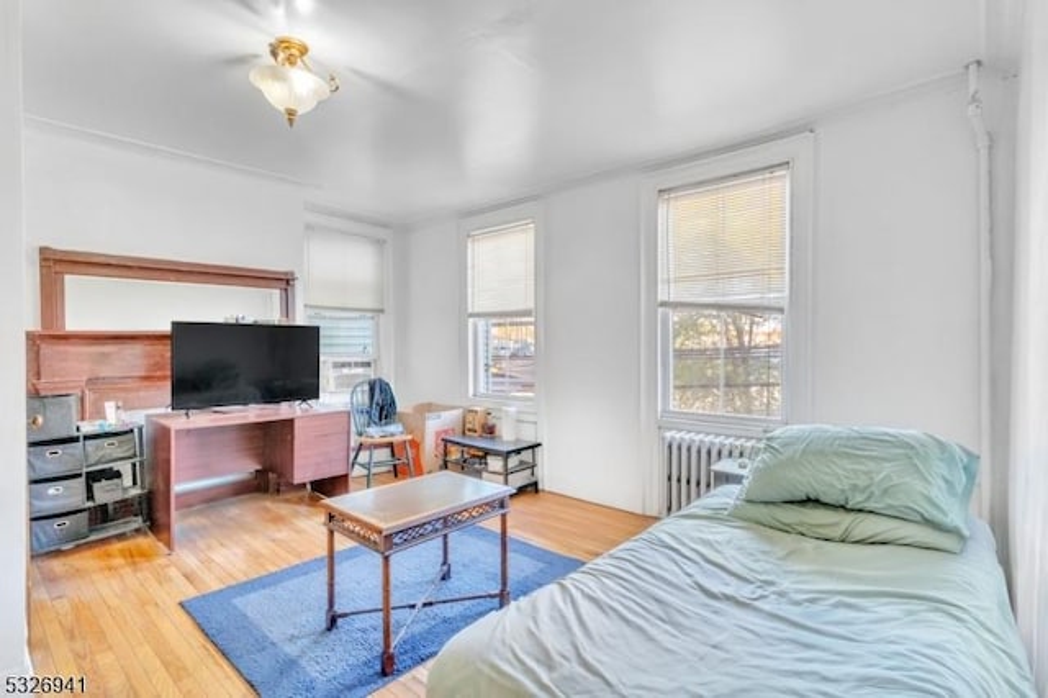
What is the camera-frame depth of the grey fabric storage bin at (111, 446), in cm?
316.4
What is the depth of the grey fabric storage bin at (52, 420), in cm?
292.8
